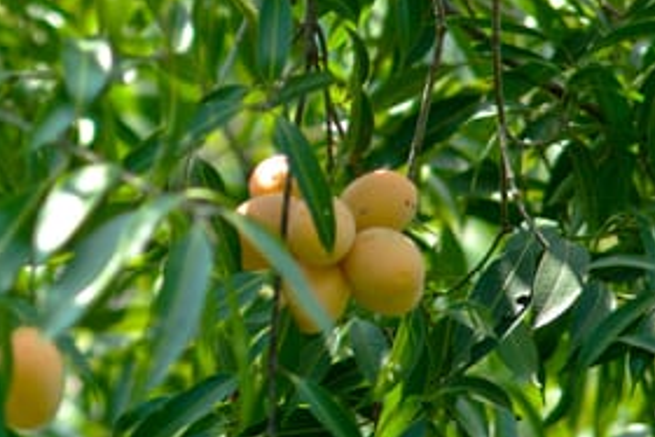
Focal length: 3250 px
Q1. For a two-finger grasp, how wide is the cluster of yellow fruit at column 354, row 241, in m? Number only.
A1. 0.10

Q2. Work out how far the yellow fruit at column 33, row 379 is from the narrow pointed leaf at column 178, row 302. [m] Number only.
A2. 0.21

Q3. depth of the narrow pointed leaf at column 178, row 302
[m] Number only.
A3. 1.46

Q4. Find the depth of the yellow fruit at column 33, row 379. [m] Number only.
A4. 1.65

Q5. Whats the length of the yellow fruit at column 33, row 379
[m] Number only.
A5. 0.05

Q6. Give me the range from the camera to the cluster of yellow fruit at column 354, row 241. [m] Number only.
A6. 1.88

